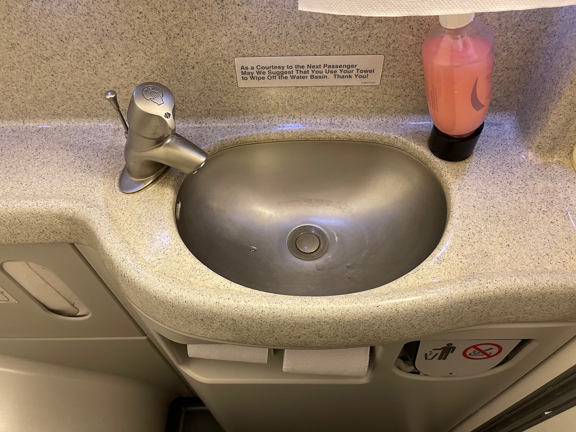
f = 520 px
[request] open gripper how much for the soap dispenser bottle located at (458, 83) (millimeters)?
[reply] 62 millimeters.
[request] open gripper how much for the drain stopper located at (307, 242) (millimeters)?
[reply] 47 millimeters.
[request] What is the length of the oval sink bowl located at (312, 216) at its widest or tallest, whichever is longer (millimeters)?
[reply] 310 millimeters.
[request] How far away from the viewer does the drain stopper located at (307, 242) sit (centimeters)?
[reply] 61.0 centimeters.
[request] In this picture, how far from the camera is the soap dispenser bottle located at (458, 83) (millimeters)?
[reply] 487 millimeters.
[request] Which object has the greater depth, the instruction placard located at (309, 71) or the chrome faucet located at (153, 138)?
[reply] The instruction placard.
